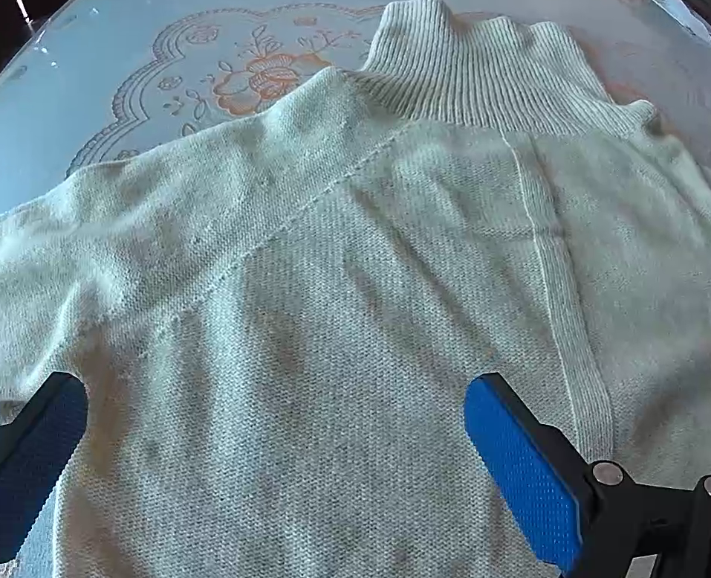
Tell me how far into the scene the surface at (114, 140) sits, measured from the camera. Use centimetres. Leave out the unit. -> 25.9
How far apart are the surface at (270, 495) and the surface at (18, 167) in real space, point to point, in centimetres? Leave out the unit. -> 27.5
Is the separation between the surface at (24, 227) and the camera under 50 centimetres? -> Yep
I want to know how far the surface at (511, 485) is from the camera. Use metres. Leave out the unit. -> 0.088
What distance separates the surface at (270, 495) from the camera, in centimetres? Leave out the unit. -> 15.7
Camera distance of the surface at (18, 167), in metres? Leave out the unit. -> 0.248
